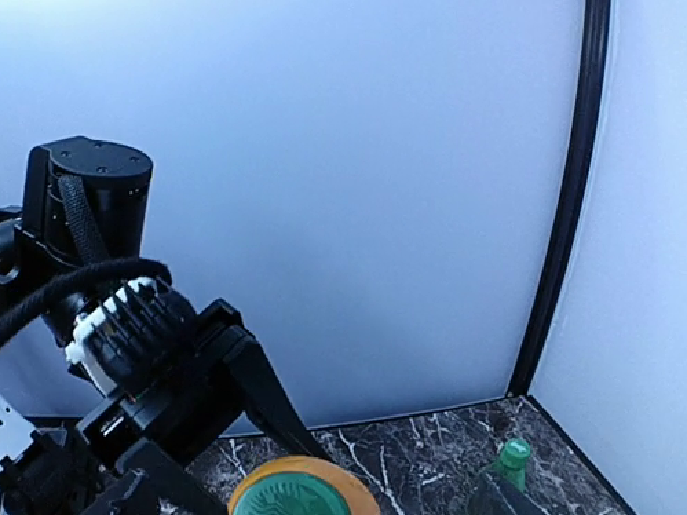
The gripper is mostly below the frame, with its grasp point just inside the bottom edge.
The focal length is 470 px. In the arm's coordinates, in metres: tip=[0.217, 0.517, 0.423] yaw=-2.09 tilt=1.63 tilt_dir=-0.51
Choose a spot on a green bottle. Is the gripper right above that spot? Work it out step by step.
Green bottle: at (512, 456)
Going straight down, the gripper lands: below the image
Offset right in the image ≈ 0.224 m
Offset up in the image ≈ 0.258 m
Image right, in the arm's axes = (cos(yaw), sin(yaw)) = (cos(-2.09), sin(-2.09)) = (-0.496, -0.868)
Image up, in the arm's axes = (-sin(yaw), cos(yaw)) = (0.868, -0.496)
Move = offset right × image right + offset up × image up = 0.224 × (-0.496, -0.868) + 0.258 × (0.868, -0.496) = (0.113, -0.322) m
Target = tip + move = (0.217, 0.517) + (0.113, -0.322) = (0.330, 0.195) m
Distance to move = √(0.113² + (-0.322)²) = 0.341 m
Lined up (within 0.02 m)? 0.341 ≥ 0.02, so no
